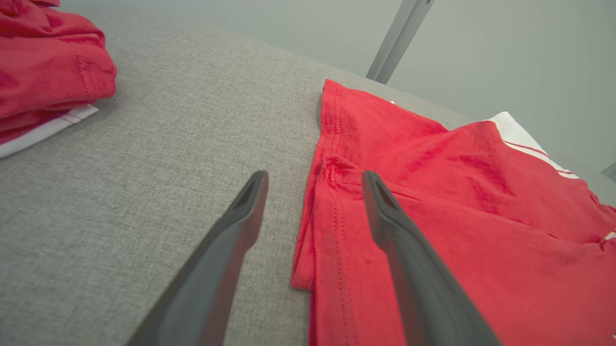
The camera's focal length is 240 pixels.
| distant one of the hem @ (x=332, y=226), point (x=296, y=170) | Point (x=296, y=170). |
